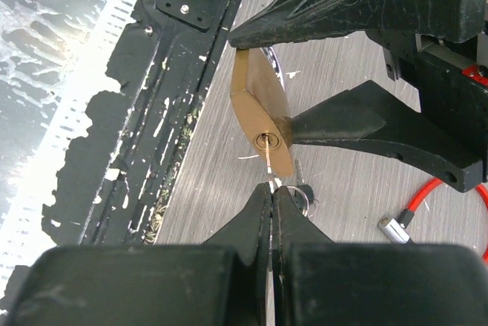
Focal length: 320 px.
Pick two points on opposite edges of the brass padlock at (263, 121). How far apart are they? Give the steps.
Real span ≈ 7.2 cm
Endpoints: (247, 50), (276, 175)
Apparent span = sqrt((276 - 247)^2 + (175 - 50)^2) = 128 px
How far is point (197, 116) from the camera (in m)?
0.40
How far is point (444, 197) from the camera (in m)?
0.52
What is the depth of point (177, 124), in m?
0.38
